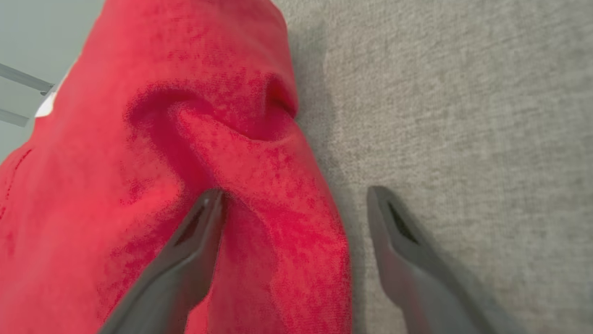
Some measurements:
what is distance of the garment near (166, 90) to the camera 3.9 inches
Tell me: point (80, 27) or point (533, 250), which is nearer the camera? point (533, 250)
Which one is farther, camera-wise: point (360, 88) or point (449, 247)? point (360, 88)
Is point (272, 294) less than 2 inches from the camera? no
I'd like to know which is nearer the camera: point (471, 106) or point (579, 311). point (579, 311)
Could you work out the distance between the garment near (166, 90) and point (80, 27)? 33.6 inches
